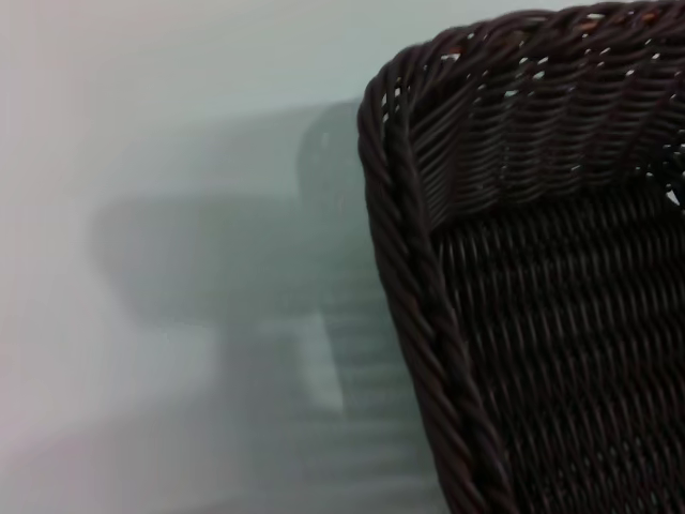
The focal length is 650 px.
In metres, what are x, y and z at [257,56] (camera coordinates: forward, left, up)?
(0.322, 0.038, 0.100)

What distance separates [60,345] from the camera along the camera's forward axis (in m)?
0.268

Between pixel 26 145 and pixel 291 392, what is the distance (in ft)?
0.528

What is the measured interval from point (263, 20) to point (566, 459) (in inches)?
9.80

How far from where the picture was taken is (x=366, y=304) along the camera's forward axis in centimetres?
29.4

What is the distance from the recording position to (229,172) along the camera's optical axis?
302mm

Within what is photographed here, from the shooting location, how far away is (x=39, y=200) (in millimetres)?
286

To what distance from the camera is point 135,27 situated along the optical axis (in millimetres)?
315

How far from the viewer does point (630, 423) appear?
28.6 centimetres

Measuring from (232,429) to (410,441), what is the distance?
7.5 centimetres

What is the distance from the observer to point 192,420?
0.266m

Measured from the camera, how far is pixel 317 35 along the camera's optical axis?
332 mm

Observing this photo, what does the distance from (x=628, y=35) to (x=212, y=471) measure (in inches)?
8.98

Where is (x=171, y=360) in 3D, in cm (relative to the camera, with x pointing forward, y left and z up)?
(27.2, 6.8, -4.2)

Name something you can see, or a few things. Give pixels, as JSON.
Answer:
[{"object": "basket", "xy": [535, 267]}]
